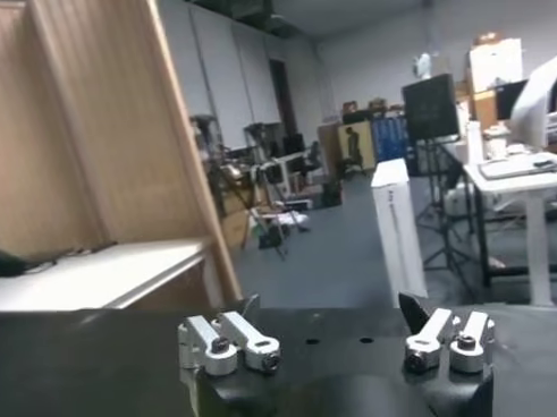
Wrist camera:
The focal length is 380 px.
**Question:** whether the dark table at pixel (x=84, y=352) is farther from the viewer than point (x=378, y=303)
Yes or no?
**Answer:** no

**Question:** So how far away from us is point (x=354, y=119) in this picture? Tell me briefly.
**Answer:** 22.8 feet.

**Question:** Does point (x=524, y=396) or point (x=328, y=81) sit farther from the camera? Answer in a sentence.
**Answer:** My answer is point (x=328, y=81).

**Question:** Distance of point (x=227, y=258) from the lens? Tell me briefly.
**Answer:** About 4.4 feet from the camera.

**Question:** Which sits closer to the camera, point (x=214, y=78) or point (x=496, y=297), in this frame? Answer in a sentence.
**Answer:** That would be point (x=496, y=297).

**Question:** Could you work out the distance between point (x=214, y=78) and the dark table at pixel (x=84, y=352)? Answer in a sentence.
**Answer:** I'd say 20.0 feet.

